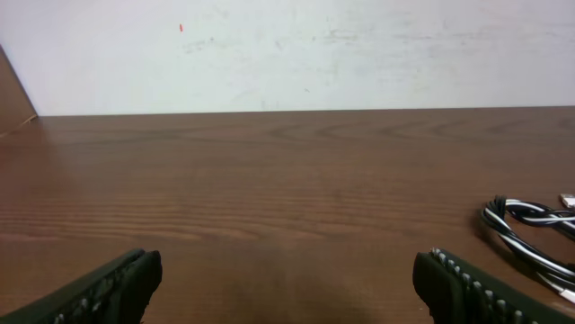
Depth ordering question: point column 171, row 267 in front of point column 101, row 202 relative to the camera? yep
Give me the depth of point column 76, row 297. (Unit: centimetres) 6.3
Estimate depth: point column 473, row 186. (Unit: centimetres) 38.3
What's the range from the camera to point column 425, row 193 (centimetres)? 37.3
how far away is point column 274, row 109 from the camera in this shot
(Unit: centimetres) 60.4
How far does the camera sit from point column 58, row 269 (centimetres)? 28.9
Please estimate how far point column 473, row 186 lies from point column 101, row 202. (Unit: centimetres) 48.8
